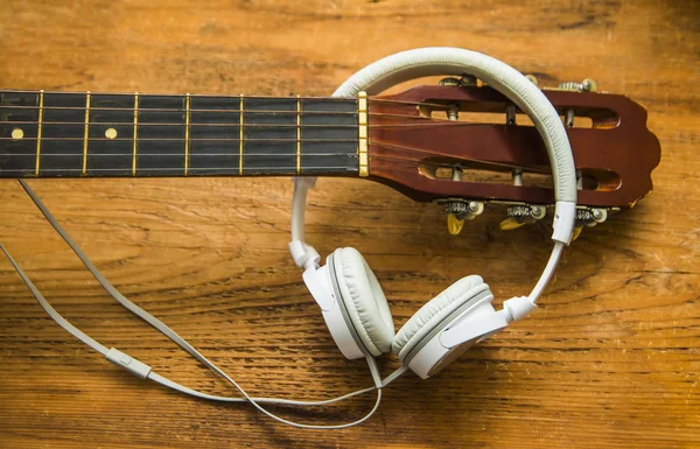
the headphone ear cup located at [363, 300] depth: 56 cm.
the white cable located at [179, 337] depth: 61 cm.
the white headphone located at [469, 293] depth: 55 cm.
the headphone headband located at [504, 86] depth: 57 cm.
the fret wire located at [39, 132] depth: 56 cm.
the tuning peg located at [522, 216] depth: 58 cm.
